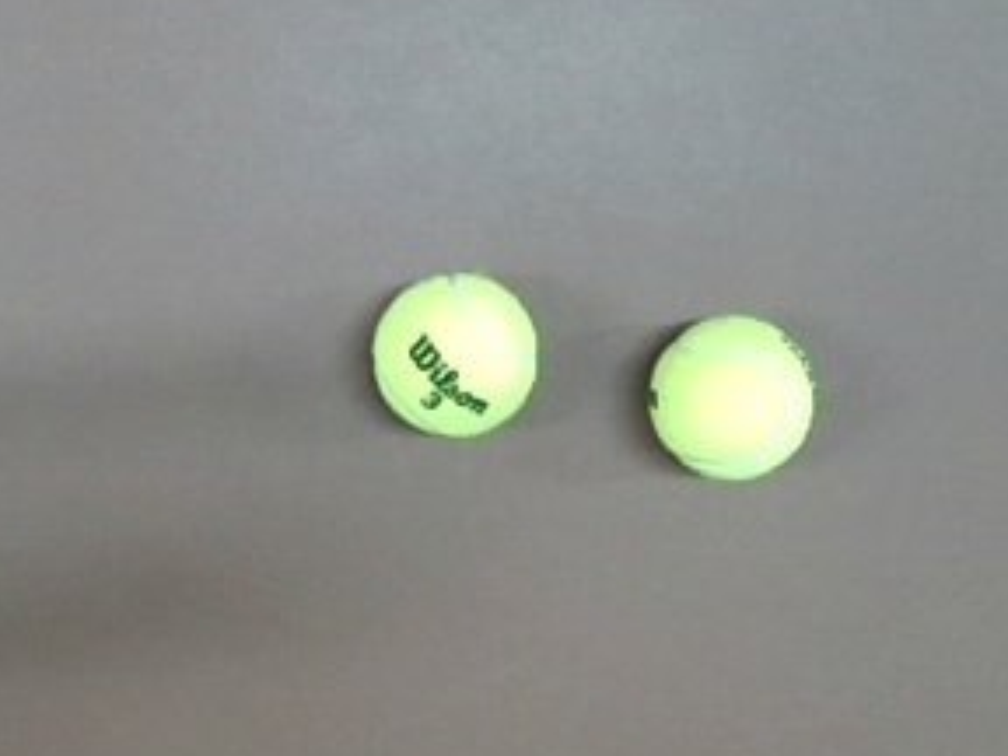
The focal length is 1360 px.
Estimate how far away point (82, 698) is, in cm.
62.2
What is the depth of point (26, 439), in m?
0.602
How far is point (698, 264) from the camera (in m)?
0.587
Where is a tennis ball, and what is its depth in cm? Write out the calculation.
Pixel: (453, 348)
Opposite edges: (372, 355), (533, 355)
Apparent size = 533 − 372 = 161 px
Physical size ≈ 6.4 cm
Depth = focal length × physical size / apparent size = 1360 × 6.4 / 161 = 54.1 cm
